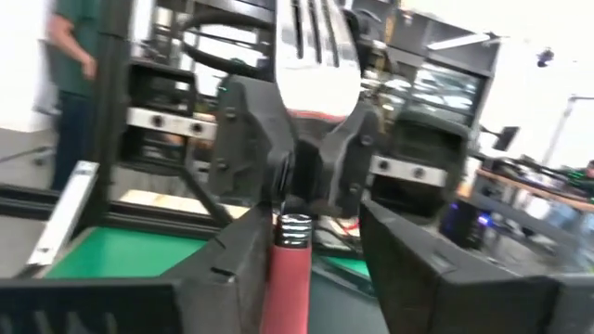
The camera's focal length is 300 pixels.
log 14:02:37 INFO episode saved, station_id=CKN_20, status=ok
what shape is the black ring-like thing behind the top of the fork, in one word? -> round
Could you figure out which of pixel x=563, y=26 and pixel x=417, y=128 is farther away? -> pixel x=563, y=26
Which sits in front relative to the camera, pixel x=545, y=258 or the spot at x=289, y=279? -> spot at x=289, y=279
Any idea how far pixel x=15, y=163 is from the spot at x=289, y=279, in meters? Just the number. -> 3.38
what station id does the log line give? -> CKN_20
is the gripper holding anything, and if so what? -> it's holding a fork with a red handle.
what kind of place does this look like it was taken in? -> a robotics lab or workshop
Estimate depth: pixel x=539, y=170. (in meters) Just the number. -> 3.20
